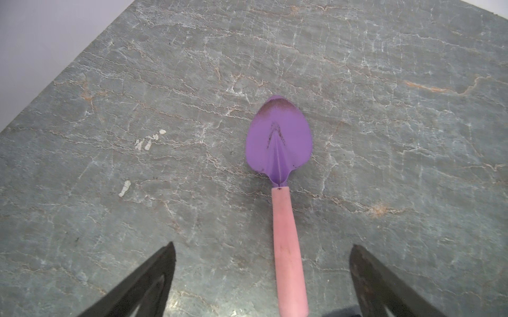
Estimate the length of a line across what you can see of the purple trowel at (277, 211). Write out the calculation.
Physical size ≈ 17.9 cm
Endpoints: (276, 276), (280, 95)
Size in the image = √((280 - 276)² + (276 - 95)²) = 181 px
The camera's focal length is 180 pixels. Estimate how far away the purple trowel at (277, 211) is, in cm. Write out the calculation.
Depth = focal length × physical size / size in the image = 180 × 17.9 / 181 = 17.8 cm
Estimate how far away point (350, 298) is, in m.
0.169
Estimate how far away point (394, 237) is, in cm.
18.4
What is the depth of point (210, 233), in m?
0.181
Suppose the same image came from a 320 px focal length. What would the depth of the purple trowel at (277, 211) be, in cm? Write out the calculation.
Depth = focal length × physical size / size in the image = 320 × 17.9 / 181 = 31.6 cm
